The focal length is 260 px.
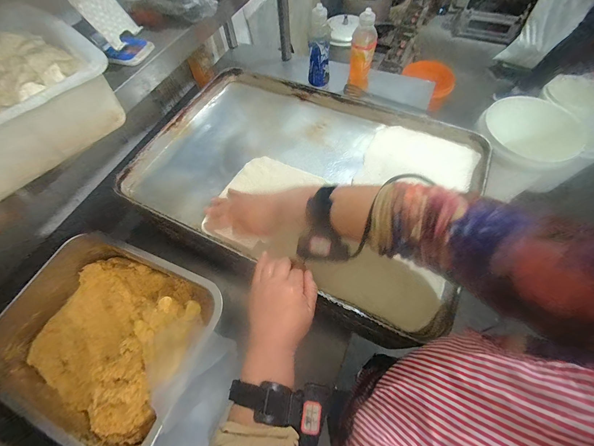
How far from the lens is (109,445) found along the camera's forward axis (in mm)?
355

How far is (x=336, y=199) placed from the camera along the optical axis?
1.074ft

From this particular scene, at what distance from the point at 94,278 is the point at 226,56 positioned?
36.99 inches

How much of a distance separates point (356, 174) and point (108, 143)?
0.772 m

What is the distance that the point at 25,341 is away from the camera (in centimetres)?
45.9

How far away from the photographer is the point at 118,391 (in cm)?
38.1

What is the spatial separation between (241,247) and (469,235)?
0.310 meters

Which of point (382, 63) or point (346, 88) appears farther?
point (382, 63)

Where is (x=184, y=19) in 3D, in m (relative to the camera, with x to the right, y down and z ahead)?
(-0.231, -0.417, 0.529)

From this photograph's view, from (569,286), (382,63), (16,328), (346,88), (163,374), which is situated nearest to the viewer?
(569,286)

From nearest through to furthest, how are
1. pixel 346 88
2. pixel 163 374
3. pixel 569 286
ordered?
pixel 569 286
pixel 163 374
pixel 346 88

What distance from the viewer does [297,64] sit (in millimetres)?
975

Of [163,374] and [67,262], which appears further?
[67,262]

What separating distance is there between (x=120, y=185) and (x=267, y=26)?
43.10 inches

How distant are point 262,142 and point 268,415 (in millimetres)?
457

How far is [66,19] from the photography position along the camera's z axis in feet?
1.581

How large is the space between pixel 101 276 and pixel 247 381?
402 mm

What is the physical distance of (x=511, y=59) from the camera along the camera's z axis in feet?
6.624

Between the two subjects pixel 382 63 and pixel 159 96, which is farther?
pixel 382 63

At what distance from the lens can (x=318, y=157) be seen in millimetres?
503

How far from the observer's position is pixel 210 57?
1.010 meters

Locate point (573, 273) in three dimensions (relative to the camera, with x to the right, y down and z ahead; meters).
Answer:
(0.189, 0.034, 0.177)

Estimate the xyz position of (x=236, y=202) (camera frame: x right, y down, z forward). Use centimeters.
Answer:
(-9.6, -3.3, 41.0)
